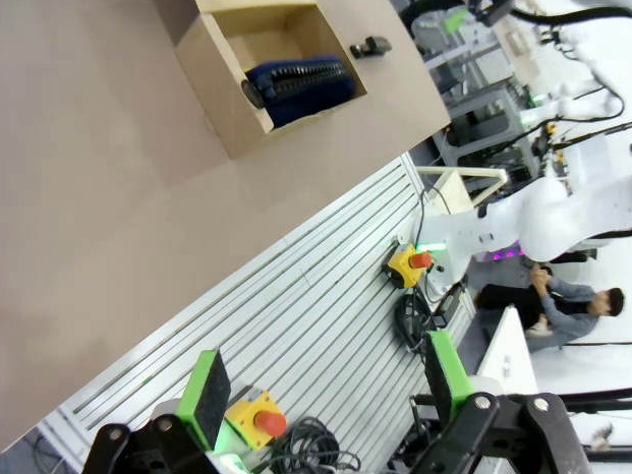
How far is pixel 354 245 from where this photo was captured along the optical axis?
0.813 meters

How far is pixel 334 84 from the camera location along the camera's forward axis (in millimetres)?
523

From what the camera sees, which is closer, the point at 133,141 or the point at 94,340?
the point at 94,340

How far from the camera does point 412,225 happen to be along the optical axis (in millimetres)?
969

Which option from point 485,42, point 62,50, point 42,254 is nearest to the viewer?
point 42,254

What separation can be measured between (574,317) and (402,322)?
1.992 meters

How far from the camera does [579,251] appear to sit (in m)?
2.418

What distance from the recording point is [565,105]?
1820 millimetres

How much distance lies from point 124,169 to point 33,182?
11.1 centimetres

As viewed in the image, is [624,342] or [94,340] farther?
[624,342]

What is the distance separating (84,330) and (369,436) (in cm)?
66.9

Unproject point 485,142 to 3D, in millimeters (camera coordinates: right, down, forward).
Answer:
(1119, -626, 2216)

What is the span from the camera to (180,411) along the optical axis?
0.329ft

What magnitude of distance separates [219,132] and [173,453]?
44.6 centimetres

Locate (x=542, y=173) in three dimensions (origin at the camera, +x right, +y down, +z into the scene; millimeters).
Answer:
(1525, -436, 2145)

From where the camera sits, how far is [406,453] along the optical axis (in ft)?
2.692

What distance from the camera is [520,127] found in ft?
6.627
